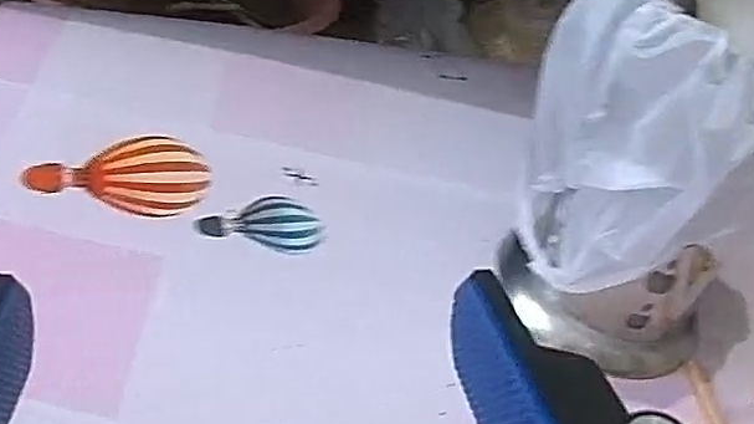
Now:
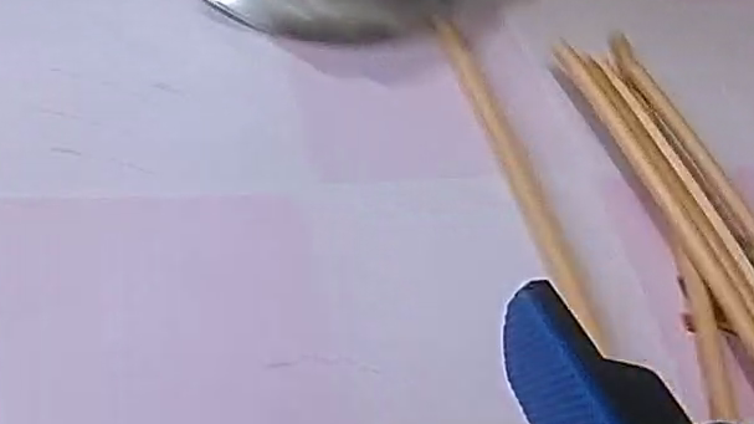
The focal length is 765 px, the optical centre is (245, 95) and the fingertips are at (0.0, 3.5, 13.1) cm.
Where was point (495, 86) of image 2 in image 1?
[723, 411]
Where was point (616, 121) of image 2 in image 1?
out of view
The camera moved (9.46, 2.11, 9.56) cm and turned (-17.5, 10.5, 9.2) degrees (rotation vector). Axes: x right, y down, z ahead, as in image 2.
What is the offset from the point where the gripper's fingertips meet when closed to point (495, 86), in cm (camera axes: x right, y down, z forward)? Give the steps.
In image 1: (723, 411)
Lens distortion: too large to triangulate
Depth by eye ≈ 26.5 cm
Right of the camera ≈ 9.0 cm
Down from the camera ≈ -0.3 cm
From the fingertips = (right, down, depth) - fingertips = (9.0, -0.3, 26.5) - (0.0, 3.5, 13.1) = (9.0, -3.8, 13.4) cm
If I closed now, would that point be between the fingertips? no
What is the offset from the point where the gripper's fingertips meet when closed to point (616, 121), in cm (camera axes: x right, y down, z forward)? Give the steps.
In image 1: out of view, so can't triangulate
Depth by eye ≈ 24.4 cm
Right of the camera ≈ 12.9 cm
Down from the camera ≈ 0.9 cm
From the fingertips = (right, down, depth) - fingertips = (12.9, 0.9, 24.4) - (0.0, 3.5, 13.1) = (12.9, -2.6, 11.3) cm
If I closed now, would that point be between the fingertips? no
